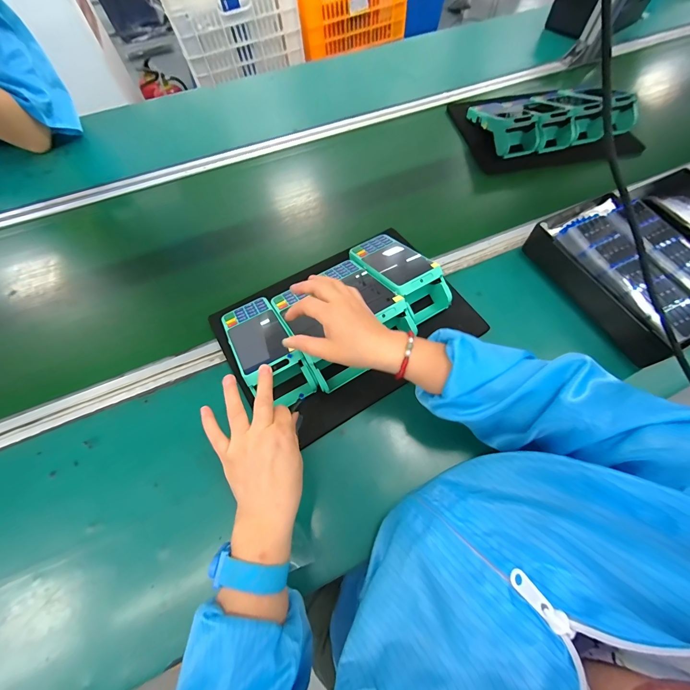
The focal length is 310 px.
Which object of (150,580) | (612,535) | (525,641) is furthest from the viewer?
(150,580)

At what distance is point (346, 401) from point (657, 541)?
0.968 feet

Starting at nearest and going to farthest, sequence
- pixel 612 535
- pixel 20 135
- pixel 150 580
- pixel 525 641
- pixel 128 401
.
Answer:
pixel 525 641
pixel 612 535
pixel 150 580
pixel 128 401
pixel 20 135

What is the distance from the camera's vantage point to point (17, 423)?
411 millimetres

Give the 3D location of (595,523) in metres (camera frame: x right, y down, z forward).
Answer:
(0.160, 0.114, 0.198)

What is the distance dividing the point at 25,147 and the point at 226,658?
0.99m

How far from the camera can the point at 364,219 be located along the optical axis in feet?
2.71

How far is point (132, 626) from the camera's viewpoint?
0.31 meters

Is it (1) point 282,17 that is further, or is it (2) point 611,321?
(1) point 282,17

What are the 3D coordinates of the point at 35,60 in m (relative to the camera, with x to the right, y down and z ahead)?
(-0.652, -0.598, 0.654)

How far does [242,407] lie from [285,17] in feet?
4.92

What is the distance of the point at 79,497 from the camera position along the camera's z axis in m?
0.37

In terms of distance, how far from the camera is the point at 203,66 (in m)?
1.16

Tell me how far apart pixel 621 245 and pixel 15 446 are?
0.87 metres

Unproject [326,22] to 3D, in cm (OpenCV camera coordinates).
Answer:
(-7.9, -133.9, 129.0)

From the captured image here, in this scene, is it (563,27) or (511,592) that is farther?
(563,27)

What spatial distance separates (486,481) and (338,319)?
0.20 metres

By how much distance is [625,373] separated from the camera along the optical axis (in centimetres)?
45.3

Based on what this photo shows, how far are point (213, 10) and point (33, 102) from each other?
0.81 m

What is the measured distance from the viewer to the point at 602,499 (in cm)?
20.3

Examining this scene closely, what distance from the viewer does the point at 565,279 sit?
0.48 meters

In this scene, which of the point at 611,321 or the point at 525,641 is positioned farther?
the point at 611,321

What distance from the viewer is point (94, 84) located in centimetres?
111.3
